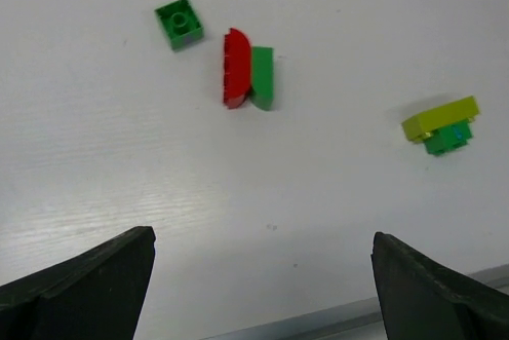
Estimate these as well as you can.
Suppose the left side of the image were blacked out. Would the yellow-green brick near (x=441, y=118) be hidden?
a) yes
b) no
b) no
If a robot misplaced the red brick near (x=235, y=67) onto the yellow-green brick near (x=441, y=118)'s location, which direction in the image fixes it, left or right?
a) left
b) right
a) left
